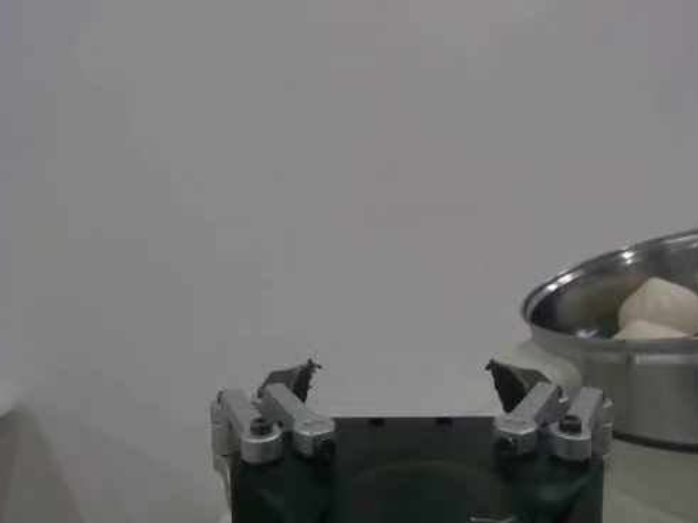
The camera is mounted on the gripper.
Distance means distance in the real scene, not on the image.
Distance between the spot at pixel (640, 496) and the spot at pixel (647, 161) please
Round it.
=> 57 cm
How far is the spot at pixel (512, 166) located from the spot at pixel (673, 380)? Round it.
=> 48 cm
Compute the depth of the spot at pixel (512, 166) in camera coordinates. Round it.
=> 69 cm
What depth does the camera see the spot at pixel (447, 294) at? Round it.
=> 71 cm
